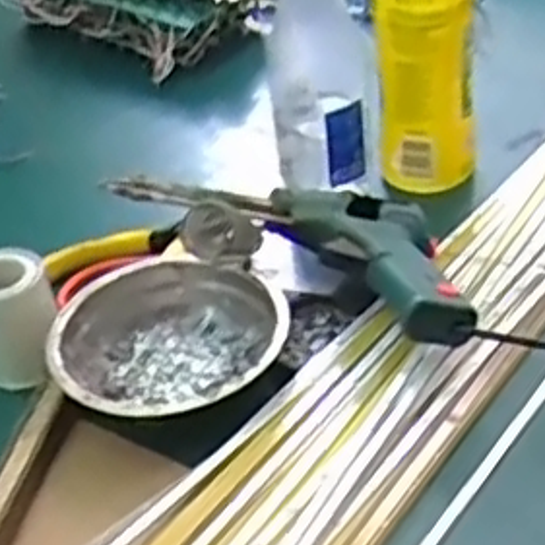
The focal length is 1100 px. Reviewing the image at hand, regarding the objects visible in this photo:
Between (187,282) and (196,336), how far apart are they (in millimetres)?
31

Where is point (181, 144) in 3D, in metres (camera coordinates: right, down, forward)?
(-0.069, -0.096, 0.843)

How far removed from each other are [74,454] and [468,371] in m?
0.209

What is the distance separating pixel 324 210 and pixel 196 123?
0.254 m

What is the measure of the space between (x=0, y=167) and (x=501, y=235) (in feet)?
1.260

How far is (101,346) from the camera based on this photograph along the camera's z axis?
61.1 centimetres

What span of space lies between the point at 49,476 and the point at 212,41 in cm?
43.6

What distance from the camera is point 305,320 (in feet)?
2.051

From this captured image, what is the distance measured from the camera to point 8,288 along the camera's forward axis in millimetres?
592

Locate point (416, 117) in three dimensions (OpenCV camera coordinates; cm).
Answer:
(8.7, -9.4, 67.5)

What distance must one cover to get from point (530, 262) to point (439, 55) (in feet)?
0.434

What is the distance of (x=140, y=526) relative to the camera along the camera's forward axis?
515mm

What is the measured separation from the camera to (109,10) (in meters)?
0.881

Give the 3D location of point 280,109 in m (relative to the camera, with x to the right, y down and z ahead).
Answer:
(0.005, -0.101, 0.697)

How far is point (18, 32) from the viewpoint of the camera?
37.23 inches

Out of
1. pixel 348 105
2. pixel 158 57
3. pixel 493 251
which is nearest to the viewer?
pixel 493 251

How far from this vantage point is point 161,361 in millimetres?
597

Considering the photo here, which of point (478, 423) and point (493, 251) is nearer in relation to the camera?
point (478, 423)

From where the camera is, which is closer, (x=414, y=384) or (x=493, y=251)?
(x=414, y=384)

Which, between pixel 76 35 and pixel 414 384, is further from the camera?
pixel 76 35

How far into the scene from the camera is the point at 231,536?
493 mm

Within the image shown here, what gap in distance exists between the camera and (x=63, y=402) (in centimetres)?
57.3

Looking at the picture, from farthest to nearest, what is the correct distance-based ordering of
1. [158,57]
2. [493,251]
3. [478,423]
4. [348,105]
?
[158,57], [348,105], [493,251], [478,423]
